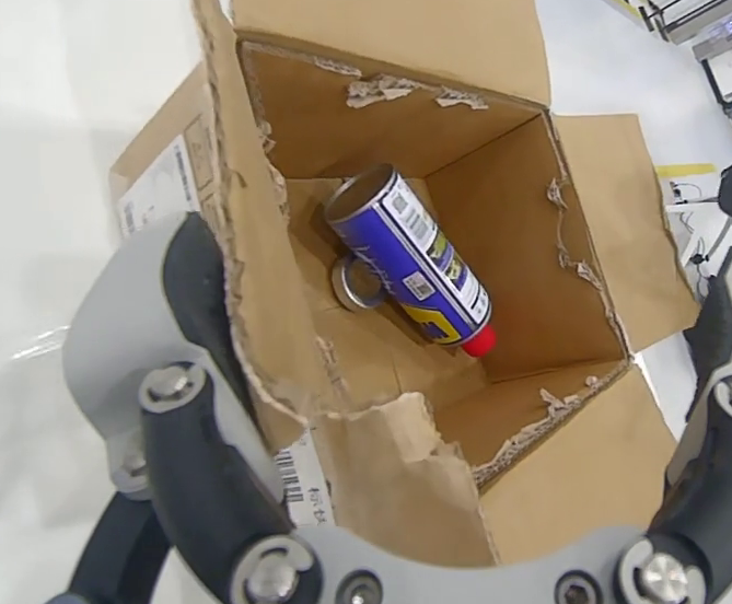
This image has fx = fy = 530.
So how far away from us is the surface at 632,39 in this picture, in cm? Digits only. 367.8
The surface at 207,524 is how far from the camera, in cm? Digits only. 7.6
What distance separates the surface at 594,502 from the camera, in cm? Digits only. 31.8
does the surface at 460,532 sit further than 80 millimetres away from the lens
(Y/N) Y.
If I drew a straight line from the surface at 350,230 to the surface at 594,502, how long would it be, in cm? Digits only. 24.7
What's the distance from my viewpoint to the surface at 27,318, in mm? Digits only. 312
